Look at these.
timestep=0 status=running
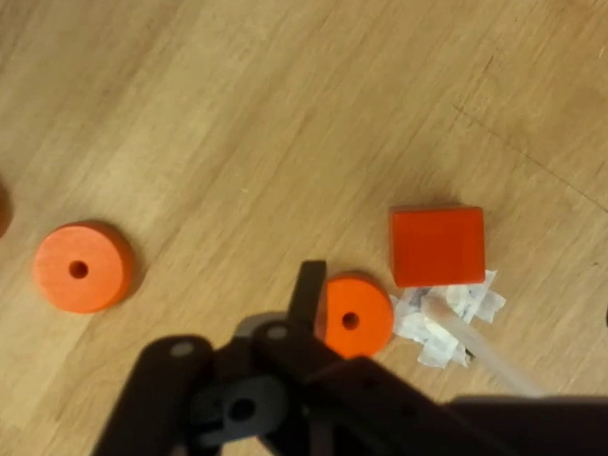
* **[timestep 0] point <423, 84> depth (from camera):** 8 inches.
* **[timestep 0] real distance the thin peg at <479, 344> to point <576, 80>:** 5 inches.
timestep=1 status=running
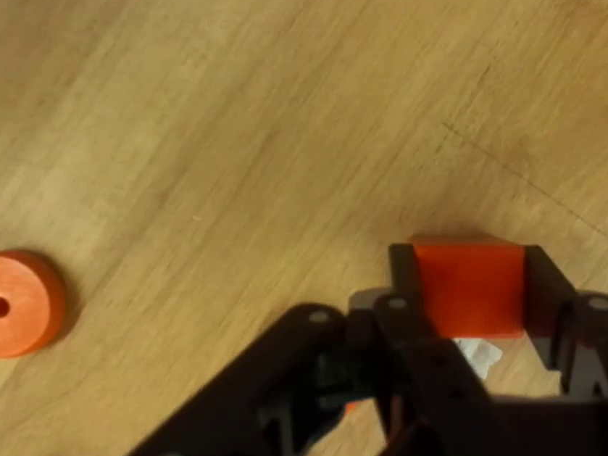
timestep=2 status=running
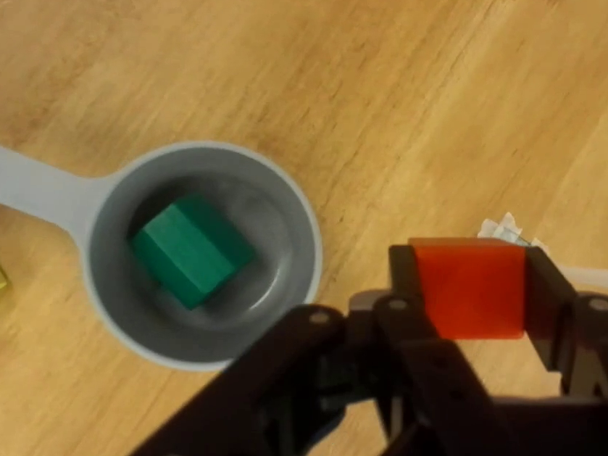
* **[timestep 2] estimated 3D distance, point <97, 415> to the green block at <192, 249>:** 4 inches.
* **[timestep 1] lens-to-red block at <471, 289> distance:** 6 inches.
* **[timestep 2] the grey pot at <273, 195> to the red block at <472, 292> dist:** 4 inches.
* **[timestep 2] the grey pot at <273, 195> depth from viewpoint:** 10 inches.
